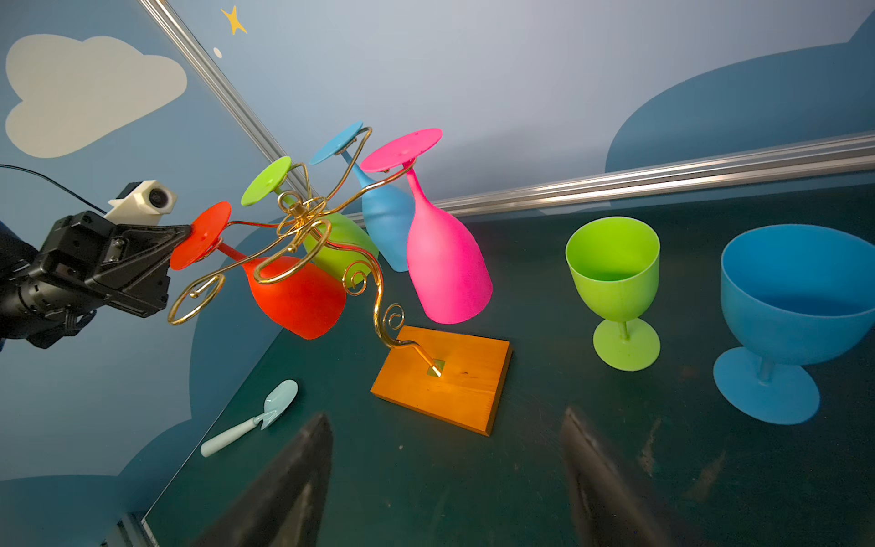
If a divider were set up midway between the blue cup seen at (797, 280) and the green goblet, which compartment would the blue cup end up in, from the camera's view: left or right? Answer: right
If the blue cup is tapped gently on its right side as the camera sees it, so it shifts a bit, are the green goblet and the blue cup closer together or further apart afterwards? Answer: closer together
